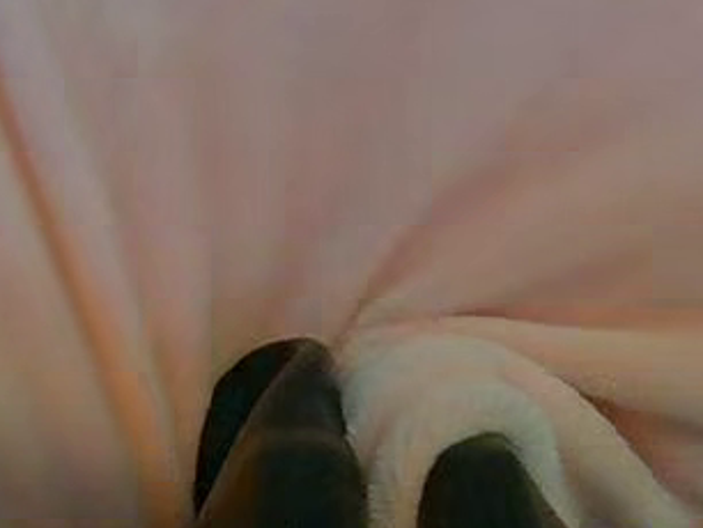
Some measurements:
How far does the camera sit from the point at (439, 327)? 0.093 m
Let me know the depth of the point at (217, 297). 0.095 m
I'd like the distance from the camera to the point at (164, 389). 0.089 m
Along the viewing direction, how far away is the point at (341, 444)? 0.075 m
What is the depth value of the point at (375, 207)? 0.102 m
